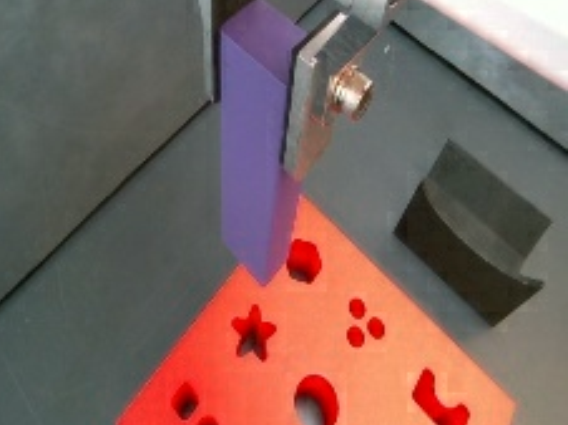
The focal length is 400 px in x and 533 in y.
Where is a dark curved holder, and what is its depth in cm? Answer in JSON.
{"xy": [478, 225], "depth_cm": 44.1}
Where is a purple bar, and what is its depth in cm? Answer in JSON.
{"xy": [260, 147], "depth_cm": 15.2}
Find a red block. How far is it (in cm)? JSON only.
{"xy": [327, 386], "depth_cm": 32.4}
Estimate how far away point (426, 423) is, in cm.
30.7
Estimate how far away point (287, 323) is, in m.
0.338
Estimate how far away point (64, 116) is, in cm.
40.3
